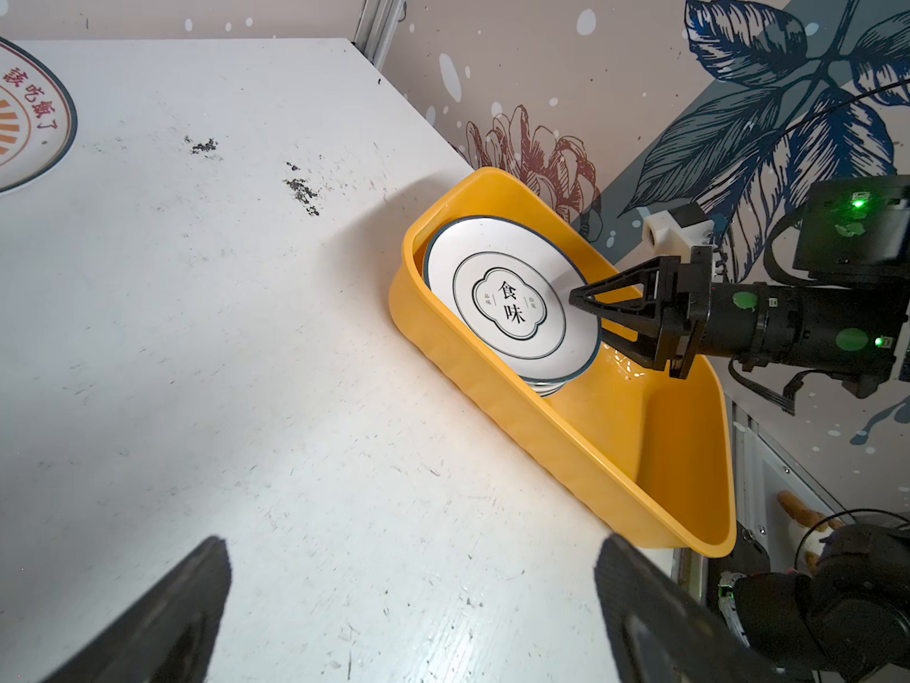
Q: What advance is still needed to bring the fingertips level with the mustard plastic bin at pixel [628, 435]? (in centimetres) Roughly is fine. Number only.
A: 27
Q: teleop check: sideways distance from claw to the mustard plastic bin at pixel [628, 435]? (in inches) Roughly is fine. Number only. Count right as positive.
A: 10
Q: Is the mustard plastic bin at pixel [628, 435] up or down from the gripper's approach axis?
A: down
